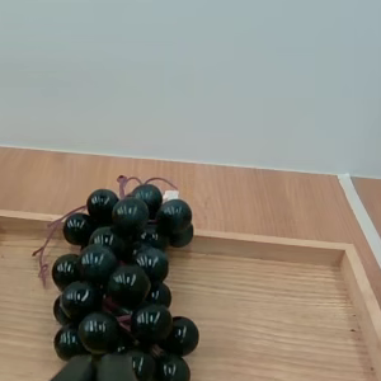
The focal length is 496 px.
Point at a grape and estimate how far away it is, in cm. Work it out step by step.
Location: (121, 286)
Edge pixels: (117, 304), (140, 269)
Size in the image = sqrt((140 - 117)**2 + (304 - 269)**2) = 42 px
Actual size ~ 2.1 cm
Depth = focal length * actual size / size in the image = 496 * 2.1 / 42 = 24.8 cm
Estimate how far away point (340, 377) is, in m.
0.267
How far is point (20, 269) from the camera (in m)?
0.324
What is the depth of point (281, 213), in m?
0.414
